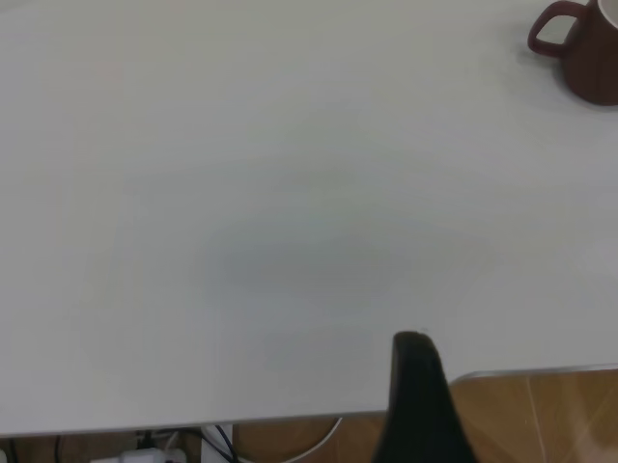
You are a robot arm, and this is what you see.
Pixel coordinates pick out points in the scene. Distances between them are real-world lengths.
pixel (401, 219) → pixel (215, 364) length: 19 centimetres
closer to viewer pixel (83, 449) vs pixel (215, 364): pixel (215, 364)
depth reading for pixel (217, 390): 45 centimetres
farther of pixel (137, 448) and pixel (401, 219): pixel (137, 448)
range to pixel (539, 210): 51 centimetres
